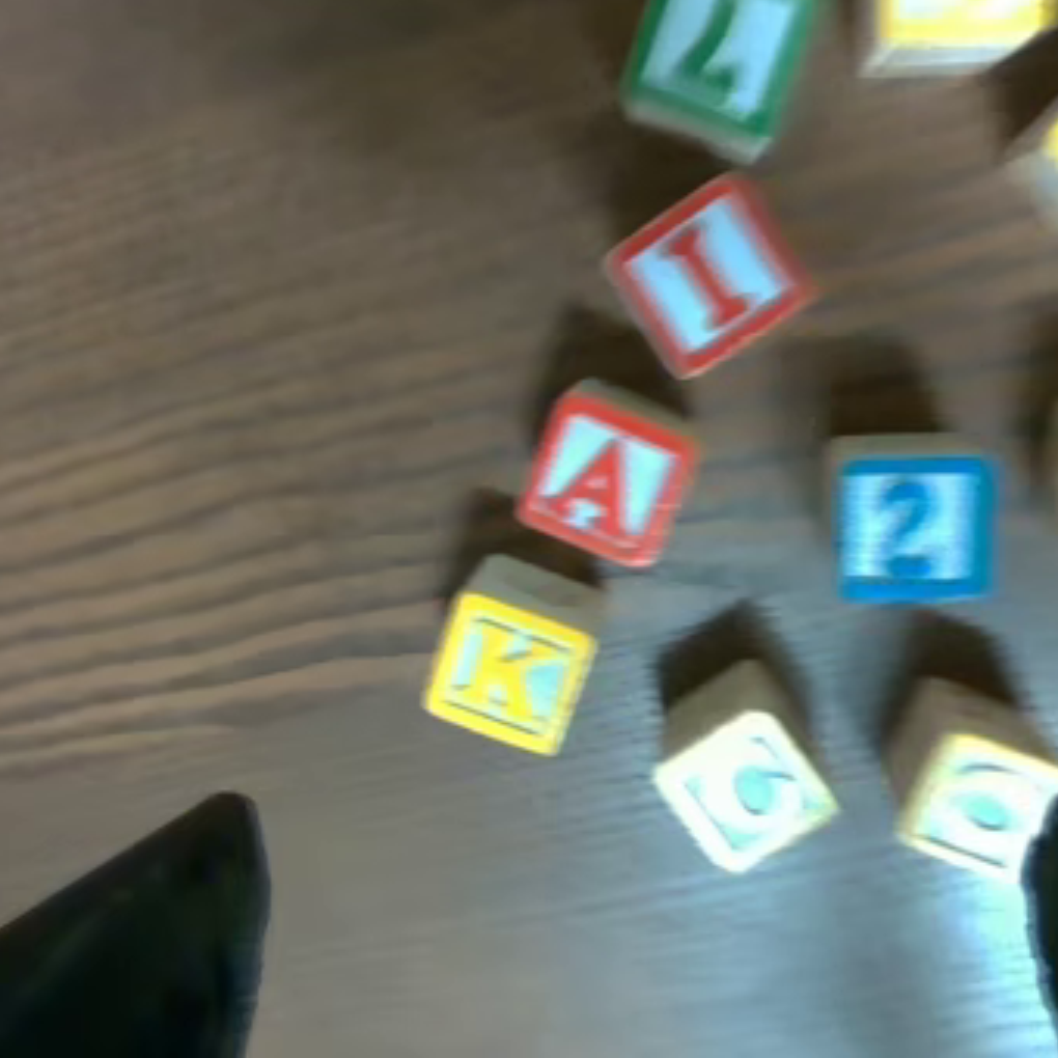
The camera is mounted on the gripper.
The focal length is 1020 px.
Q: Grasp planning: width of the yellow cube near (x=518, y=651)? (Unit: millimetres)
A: 32 millimetres
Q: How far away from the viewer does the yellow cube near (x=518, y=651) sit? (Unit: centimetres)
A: It's roughly 22 centimetres from the lens.
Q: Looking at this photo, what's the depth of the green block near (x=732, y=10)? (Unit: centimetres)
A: Somewhere near 19 centimetres.
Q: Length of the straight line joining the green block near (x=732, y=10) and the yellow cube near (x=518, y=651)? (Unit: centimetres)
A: Straight line: 13 centimetres.
